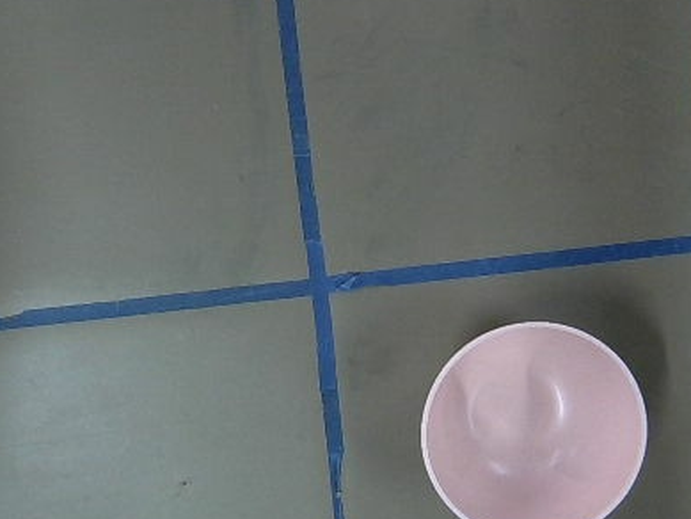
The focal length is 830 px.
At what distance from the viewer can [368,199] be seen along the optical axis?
0.48m

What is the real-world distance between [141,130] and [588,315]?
282 mm

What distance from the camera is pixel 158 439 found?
487mm

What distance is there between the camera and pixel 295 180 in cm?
47.9

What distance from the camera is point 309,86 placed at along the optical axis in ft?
1.56

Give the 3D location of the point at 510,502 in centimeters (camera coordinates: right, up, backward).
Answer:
(9.5, -14.0, -47.2)

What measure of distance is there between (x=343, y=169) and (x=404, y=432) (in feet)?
0.53

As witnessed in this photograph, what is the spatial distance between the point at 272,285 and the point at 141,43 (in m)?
0.16

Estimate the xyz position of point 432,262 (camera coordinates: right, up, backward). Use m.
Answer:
(0.051, -0.002, -0.484)

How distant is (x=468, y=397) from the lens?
0.49m

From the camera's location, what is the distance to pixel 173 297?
18.97 inches

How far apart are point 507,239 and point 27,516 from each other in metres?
0.33

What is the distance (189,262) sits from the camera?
48.1cm

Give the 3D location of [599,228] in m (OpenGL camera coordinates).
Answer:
(0.148, 0.018, -0.483)

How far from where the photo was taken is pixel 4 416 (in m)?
0.48

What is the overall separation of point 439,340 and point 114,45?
0.25 m

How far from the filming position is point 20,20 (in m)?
0.47

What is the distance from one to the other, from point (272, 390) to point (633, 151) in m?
0.25
